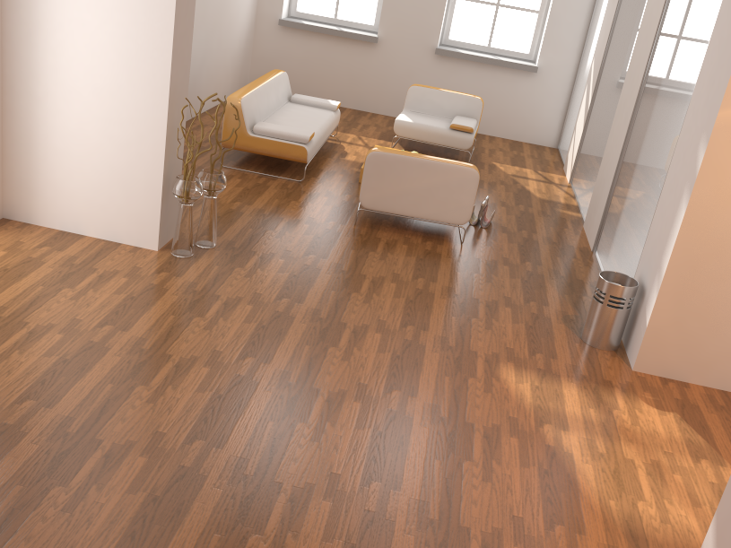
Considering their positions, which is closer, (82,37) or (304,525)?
(304,525)

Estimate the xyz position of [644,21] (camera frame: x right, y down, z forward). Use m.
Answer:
(2.34, -2.12, 6.67)

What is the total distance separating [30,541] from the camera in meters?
2.84

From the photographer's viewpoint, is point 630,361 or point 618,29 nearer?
point 630,361

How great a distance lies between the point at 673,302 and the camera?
15.4 ft

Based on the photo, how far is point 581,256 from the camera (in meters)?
6.71

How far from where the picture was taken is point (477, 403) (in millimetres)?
4236

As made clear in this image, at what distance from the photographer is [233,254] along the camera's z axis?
5525 mm

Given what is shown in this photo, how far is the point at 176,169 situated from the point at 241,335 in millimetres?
1508

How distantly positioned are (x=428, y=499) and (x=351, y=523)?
1.30 ft

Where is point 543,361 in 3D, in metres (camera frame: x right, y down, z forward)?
(1.07, 0.53, 4.80)

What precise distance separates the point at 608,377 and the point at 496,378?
75 centimetres

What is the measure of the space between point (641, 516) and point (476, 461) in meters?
0.76

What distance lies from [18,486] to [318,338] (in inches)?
75.4

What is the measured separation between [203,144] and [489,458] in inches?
204

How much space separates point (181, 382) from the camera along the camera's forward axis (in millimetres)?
3943

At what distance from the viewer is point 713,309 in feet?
15.3

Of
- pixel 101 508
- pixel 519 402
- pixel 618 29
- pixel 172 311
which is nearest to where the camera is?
pixel 101 508

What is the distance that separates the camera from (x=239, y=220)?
615 cm

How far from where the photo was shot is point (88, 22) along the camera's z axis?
4854 millimetres

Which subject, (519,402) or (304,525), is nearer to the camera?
(304,525)

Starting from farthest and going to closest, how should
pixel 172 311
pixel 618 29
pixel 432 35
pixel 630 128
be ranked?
pixel 432 35, pixel 618 29, pixel 630 128, pixel 172 311

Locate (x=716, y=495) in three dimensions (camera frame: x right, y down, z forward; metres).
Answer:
(1.67, 1.05, 3.82)
